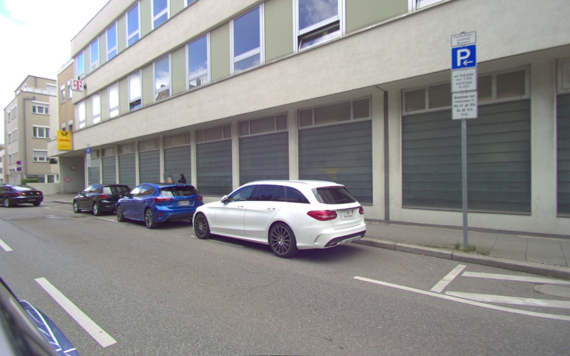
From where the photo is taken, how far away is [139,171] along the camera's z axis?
19953 mm

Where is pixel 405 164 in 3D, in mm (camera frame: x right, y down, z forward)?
(3673, -346, 8688)

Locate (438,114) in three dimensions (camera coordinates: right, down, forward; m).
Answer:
(4.28, -1.65, 8.05)

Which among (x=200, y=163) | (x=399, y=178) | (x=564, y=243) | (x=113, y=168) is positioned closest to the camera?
(x=564, y=243)

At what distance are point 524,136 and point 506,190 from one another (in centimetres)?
128

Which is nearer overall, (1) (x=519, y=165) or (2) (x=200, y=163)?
(1) (x=519, y=165)

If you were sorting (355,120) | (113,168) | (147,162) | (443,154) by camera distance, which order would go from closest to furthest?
1. (443,154)
2. (355,120)
3. (147,162)
4. (113,168)

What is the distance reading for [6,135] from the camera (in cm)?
4138

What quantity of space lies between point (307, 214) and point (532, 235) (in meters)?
5.29

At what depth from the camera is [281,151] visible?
11751mm

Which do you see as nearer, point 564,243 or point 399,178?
point 564,243

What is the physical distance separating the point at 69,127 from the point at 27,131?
8.70 metres

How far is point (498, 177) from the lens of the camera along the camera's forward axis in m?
7.27

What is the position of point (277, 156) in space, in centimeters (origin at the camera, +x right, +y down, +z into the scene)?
(-14, -79, 1188)

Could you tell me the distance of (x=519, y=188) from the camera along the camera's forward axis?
7.00m

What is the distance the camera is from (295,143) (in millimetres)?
11185

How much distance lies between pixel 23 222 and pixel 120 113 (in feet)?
34.1

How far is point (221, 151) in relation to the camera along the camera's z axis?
559 inches

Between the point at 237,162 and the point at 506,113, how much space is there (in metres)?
9.67

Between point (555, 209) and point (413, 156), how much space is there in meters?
3.24

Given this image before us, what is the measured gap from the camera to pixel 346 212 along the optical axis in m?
5.45

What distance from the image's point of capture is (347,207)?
5396mm

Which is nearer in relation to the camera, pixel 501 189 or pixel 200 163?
pixel 501 189
